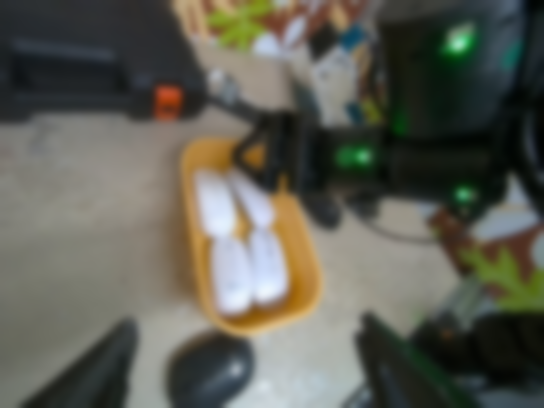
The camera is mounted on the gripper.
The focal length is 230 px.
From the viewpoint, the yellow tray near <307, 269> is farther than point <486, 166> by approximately 18cm.
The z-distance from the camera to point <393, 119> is 13cm.
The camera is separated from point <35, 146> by 27cm.
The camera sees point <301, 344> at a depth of 33cm.
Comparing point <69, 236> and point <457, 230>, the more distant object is point <457, 230>.
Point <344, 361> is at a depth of 35cm.
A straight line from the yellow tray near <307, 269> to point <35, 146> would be 38cm long.
